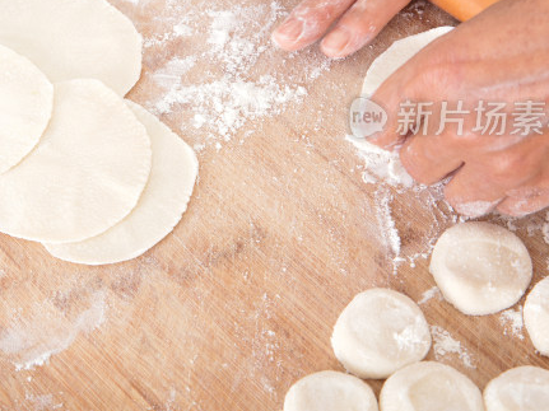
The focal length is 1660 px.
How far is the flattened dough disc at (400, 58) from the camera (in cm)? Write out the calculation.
Edge pixels: (360, 96), (448, 26)
Actual size ≈ 5.5 cm
Size in the image = √((448 − 360)² + (96 − 26)²) = 112 px
Depth = focal length × actual size ÷ size in the image = 1660 × 5.5 ÷ 112 = 81.5 cm
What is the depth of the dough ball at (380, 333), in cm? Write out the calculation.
Edge pixels: (331, 336), (431, 336)
Actual size ≈ 4.5 cm
Size in the image = 431 − 331 = 100 px
Depth = focal length × actual size ÷ size in the image = 1660 × 4.5 ÷ 100 = 74.7 cm
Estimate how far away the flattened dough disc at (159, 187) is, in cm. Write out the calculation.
Edge pixels: (144, 107), (59, 259)
Actual size ≈ 8.1 cm
Size in the image = √((144 − 59)² + (259 − 107)²) = 174 px
Depth = focal length × actual size ÷ size in the image = 1660 × 8.1 ÷ 174 = 77.3 cm
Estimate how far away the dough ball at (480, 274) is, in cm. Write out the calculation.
Edge pixels: (429, 267), (532, 267)
Actual size ≈ 4.7 cm
Size in the image = 532 − 429 = 103 px
Depth = focal length × actual size ÷ size in the image = 1660 × 4.7 ÷ 103 = 75.7 cm
